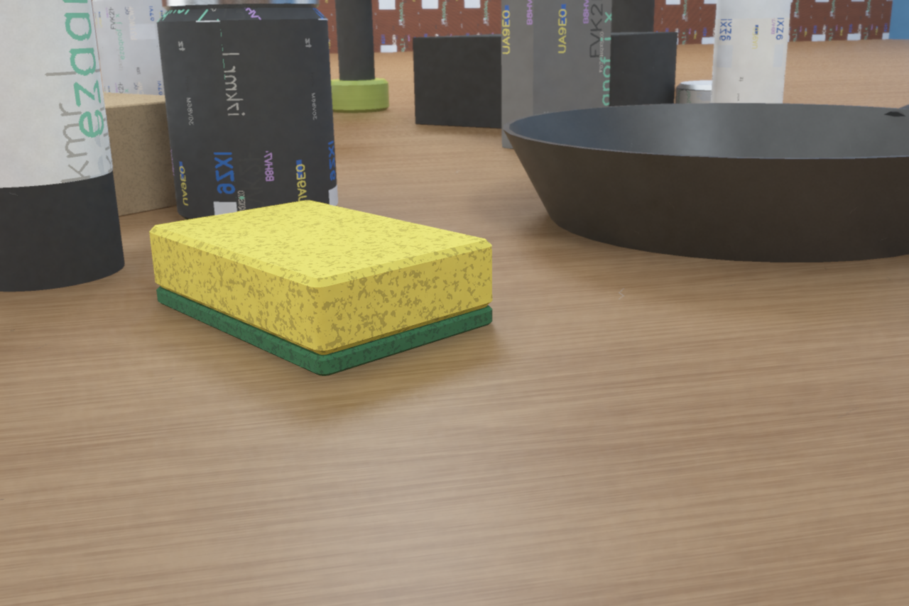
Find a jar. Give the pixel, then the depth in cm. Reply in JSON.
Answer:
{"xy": [248, 103], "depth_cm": 42.0}

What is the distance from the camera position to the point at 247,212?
342 millimetres

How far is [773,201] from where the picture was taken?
0.346 m

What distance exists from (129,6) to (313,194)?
0.597 meters

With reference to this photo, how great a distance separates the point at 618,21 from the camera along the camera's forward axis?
44.39 inches

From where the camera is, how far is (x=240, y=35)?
411mm

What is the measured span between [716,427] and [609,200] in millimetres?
177

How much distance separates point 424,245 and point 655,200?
123 mm

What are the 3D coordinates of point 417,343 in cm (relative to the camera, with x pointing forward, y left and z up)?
(27.7, 1.1, -1.2)

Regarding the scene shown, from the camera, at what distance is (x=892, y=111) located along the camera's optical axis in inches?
19.75

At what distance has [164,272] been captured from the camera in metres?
0.319

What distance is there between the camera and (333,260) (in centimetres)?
26.9

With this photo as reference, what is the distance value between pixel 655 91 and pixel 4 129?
65.3cm

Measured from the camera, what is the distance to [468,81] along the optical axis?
0.857 metres

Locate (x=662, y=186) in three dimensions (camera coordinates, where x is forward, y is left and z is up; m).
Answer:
(0.359, -0.082, 0.046)

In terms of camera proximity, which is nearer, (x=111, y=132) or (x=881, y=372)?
(x=881, y=372)

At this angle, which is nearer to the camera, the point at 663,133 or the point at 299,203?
the point at 299,203

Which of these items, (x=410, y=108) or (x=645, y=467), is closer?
(x=645, y=467)
